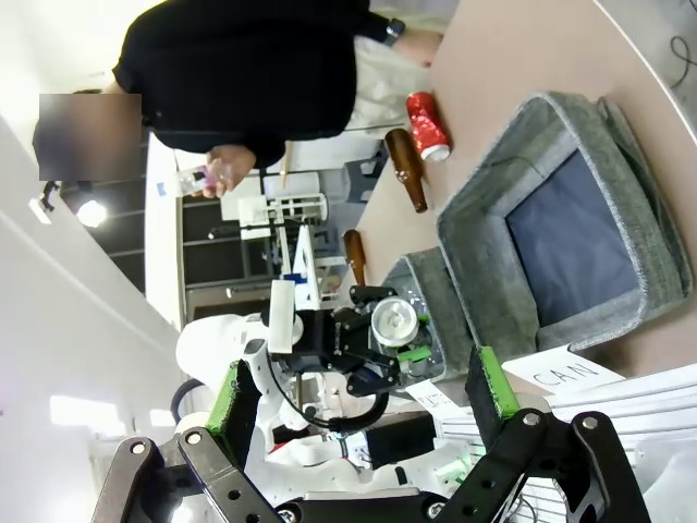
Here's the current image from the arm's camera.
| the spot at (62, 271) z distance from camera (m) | 2.34 |
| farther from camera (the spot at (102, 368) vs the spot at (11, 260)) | spot at (102, 368) |
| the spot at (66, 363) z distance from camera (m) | 2.15 |
